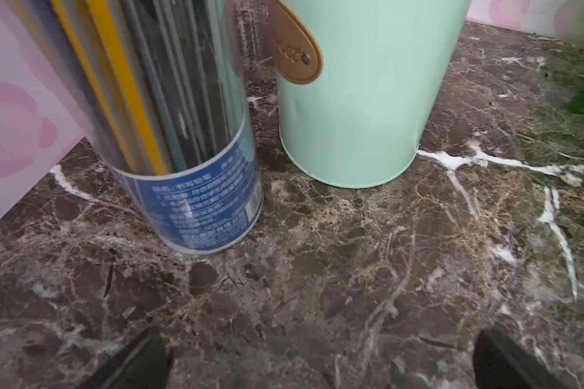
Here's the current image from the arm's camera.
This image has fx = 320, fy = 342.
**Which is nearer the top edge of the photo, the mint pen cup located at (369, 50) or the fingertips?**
the mint pen cup located at (369, 50)

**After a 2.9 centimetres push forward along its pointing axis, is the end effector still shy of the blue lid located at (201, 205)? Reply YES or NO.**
YES

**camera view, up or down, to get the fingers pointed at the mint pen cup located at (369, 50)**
up

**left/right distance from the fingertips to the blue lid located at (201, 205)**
left 5.8 centimetres

